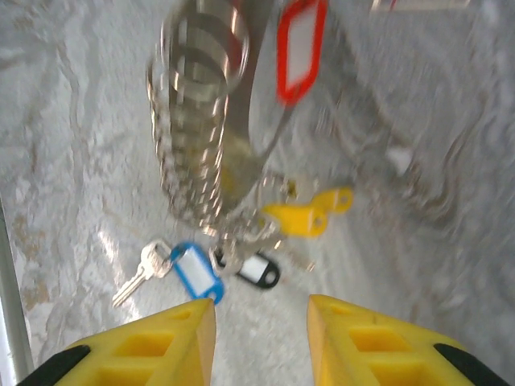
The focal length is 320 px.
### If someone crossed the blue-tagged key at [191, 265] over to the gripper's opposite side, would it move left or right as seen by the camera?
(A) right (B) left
A

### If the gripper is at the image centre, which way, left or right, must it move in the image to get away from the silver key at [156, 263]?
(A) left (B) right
B

